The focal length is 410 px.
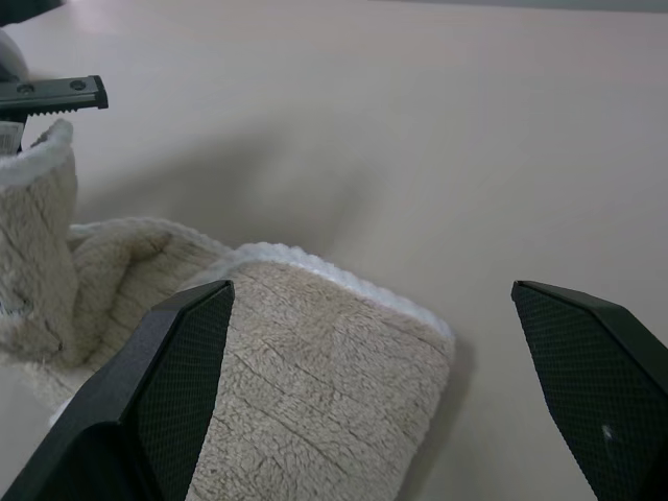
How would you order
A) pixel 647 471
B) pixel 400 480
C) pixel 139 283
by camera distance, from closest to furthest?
pixel 647 471
pixel 400 480
pixel 139 283

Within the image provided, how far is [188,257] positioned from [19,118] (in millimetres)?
102

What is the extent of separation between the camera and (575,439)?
0.254ft

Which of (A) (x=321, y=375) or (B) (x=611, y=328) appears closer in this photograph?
(B) (x=611, y=328)

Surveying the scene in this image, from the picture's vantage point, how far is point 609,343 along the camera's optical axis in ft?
0.224

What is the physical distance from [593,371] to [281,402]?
11.9 cm

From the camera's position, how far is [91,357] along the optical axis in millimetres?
189

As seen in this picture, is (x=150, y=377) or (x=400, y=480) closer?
(x=150, y=377)

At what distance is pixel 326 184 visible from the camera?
28.0 cm

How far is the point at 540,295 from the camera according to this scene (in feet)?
0.299

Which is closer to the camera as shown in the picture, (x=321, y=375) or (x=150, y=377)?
(x=150, y=377)

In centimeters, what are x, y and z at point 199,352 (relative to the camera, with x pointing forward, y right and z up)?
(7.9, -2.5, -2.0)

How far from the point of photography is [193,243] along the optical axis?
23.1 cm

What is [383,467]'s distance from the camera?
5.80 inches

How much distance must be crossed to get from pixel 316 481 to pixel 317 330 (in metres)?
0.064

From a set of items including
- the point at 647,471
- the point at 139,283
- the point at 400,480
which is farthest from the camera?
the point at 139,283

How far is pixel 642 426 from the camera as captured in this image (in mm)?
62

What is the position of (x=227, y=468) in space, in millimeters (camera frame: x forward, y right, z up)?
(148, -37, -79)

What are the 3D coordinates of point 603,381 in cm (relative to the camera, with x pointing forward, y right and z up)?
(7.0, 4.7, -2.2)

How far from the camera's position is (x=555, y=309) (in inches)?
3.34

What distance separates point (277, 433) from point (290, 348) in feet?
0.124

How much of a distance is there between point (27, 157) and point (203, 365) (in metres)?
0.131

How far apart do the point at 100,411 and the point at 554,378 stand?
0.084 m
